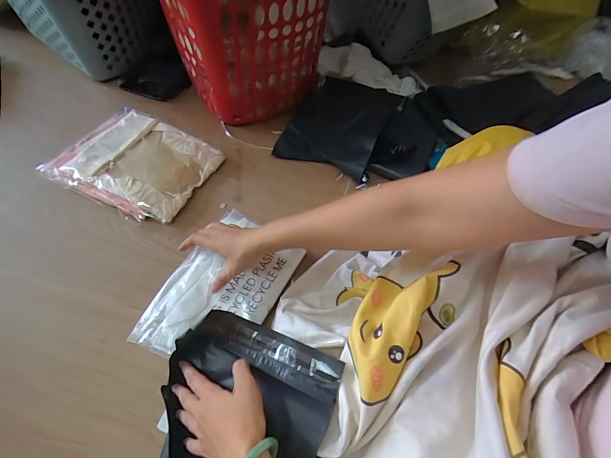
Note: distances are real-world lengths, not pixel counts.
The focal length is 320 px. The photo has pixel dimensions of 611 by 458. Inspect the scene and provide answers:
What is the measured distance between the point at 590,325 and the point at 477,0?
2.201ft

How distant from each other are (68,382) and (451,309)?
0.555 metres

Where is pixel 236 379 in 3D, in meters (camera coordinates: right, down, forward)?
(-0.080, 0.176, 0.377)

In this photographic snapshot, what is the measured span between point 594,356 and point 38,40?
4.264 feet

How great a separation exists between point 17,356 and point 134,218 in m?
0.271

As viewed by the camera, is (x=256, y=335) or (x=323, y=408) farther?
(x=256, y=335)

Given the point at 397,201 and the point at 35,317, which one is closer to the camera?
the point at 397,201

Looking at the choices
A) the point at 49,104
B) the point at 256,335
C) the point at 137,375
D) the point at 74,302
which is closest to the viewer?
the point at 256,335

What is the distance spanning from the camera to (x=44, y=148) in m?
0.746

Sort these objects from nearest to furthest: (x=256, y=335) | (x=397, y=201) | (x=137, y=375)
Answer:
(x=397, y=201) < (x=256, y=335) < (x=137, y=375)

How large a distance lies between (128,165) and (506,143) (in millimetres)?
676

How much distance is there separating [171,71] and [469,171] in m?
0.786

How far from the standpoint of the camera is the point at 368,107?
71.7 cm

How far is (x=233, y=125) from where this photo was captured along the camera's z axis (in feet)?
2.477

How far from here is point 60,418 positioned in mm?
454

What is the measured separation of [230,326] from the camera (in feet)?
1.458

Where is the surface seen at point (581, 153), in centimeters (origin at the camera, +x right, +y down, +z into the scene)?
(17.6, -4.8, 20.5)

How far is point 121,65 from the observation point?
81.4 centimetres

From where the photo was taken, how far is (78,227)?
0.606m

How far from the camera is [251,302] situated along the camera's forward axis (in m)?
0.510

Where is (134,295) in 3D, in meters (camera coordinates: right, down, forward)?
(-0.289, 0.113, 0.543)

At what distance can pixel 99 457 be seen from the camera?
1.411 ft

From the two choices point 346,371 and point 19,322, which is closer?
point 346,371
